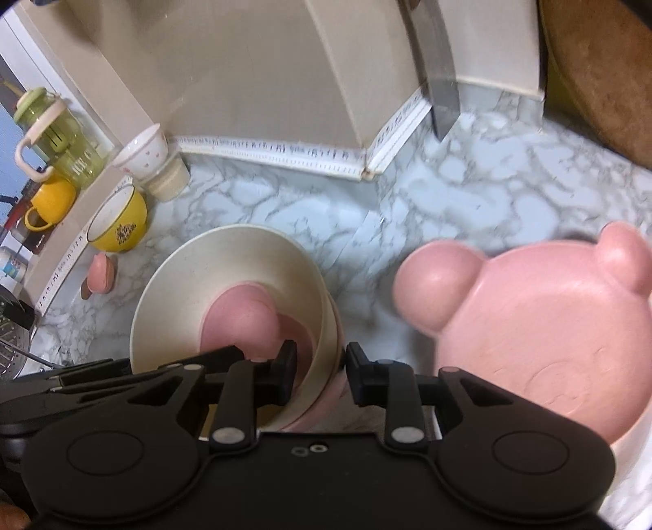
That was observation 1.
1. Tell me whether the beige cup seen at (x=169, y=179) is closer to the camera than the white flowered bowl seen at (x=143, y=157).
no
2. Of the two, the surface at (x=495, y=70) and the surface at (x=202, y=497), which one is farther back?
the surface at (x=495, y=70)
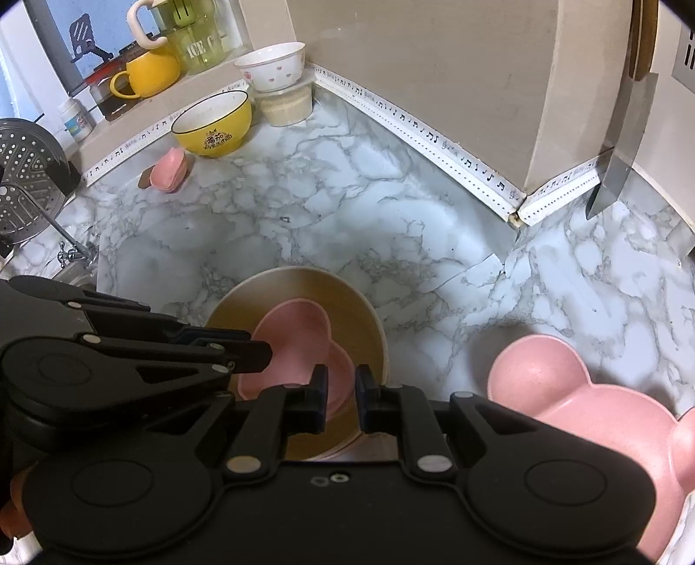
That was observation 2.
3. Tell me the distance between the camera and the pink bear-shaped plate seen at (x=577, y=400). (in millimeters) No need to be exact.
165 millimeters
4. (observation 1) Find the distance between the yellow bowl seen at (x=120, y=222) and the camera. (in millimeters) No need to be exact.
409 millimeters
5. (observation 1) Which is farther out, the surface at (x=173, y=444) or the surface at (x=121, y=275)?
the surface at (x=121, y=275)
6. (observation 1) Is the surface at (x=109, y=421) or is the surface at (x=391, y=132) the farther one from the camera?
the surface at (x=391, y=132)
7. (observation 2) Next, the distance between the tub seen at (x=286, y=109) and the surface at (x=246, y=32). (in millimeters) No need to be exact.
184 millimeters
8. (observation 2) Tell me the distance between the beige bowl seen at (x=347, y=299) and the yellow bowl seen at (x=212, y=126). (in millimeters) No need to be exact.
366 millimeters
